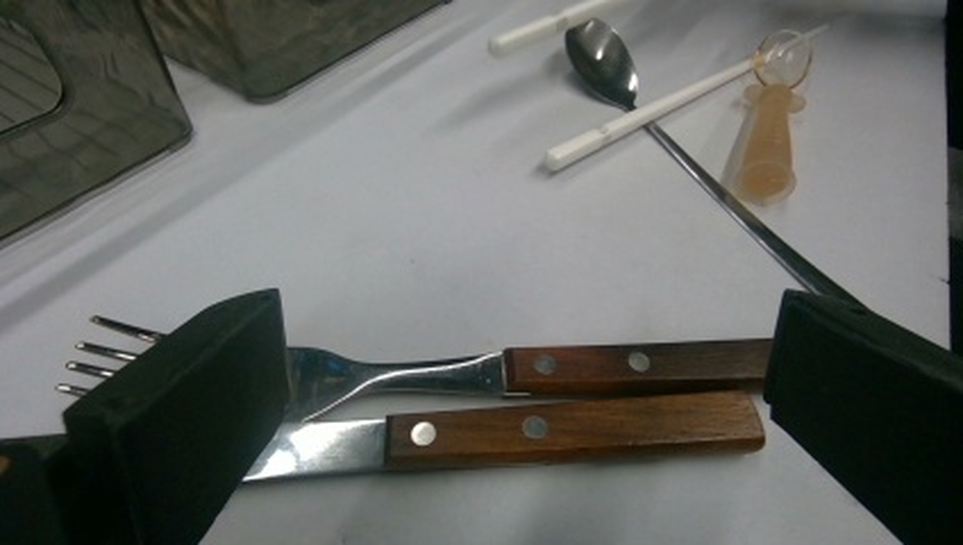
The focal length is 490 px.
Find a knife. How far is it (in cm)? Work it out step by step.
Location: (684, 423)
Endpoints: (502, 407), (505, 463)
Apparent size = sqrt((505 - 502)**2 + (463 - 407)**2) = 56 px
Actual size ~ 1.3 cm
Depth = focal length * actual size / apparent size = 490 * 1.3 / 56 = 11.4 cm
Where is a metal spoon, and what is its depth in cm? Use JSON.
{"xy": [600, 57], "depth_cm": 23.2}
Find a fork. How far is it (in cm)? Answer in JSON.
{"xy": [616, 369], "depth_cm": 13.4}
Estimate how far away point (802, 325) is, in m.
0.07
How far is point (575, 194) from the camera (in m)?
0.19
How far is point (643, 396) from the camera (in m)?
0.14
